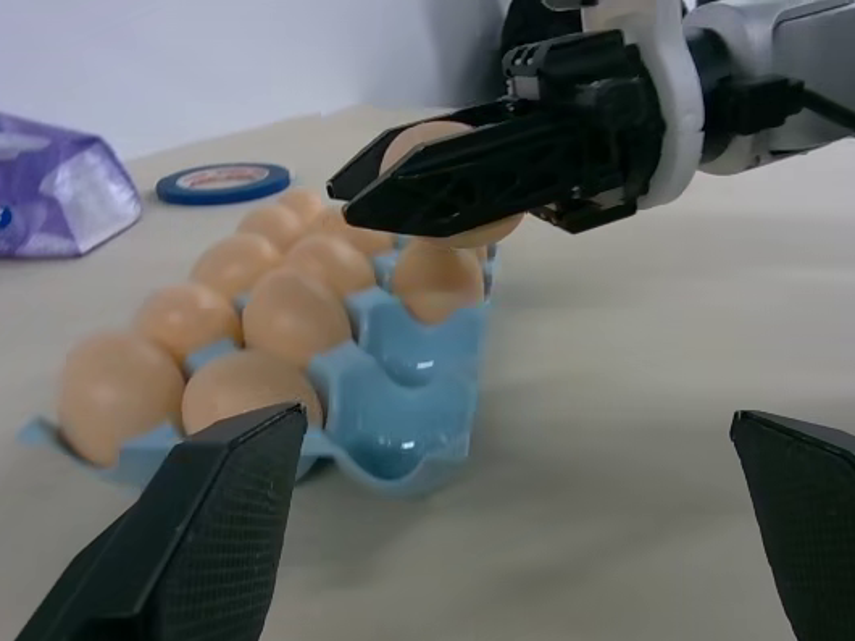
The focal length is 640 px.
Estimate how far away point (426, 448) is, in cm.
20.2
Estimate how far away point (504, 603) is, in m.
0.173
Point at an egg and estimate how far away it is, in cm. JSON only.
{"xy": [123, 386], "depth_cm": 19.7}
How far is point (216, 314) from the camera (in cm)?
22.8
